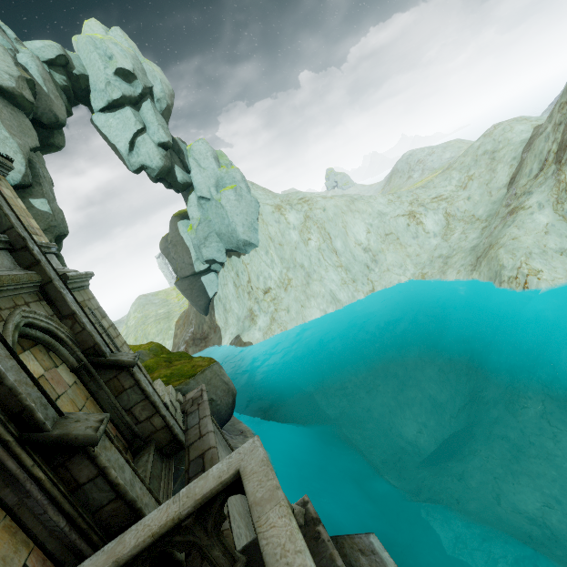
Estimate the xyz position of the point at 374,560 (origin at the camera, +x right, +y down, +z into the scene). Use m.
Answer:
(1.15, 3.52, 3.72)

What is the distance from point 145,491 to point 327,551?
2.93 m

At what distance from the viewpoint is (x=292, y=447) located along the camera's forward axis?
49.3 ft

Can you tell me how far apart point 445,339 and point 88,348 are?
20.9 m

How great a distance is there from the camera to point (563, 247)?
15480mm

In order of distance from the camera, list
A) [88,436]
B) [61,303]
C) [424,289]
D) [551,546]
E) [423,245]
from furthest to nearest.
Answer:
[423,245] > [424,289] > [551,546] > [61,303] > [88,436]

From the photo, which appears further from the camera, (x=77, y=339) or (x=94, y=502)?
(x=77, y=339)

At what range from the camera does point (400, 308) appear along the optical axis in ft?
78.5

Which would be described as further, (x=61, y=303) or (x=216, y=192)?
(x=216, y=192)

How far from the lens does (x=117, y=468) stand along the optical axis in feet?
14.0

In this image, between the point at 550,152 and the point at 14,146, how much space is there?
93.6 feet

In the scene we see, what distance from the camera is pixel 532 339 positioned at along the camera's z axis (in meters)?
15.2

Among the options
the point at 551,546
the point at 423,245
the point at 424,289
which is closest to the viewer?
the point at 551,546

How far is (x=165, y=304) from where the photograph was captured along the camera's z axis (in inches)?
2114

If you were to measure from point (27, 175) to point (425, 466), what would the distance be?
26133mm

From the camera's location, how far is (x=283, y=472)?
1264 centimetres

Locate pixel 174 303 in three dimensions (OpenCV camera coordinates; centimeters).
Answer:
(-1968, 357, 5219)

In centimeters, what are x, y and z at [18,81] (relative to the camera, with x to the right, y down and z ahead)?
(-1345, -1026, 1460)

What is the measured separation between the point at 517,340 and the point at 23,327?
67.5ft

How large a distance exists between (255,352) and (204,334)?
9902 mm

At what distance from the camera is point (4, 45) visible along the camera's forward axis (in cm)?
1637

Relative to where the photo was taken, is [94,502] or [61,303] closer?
[94,502]

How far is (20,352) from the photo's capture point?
5.19m
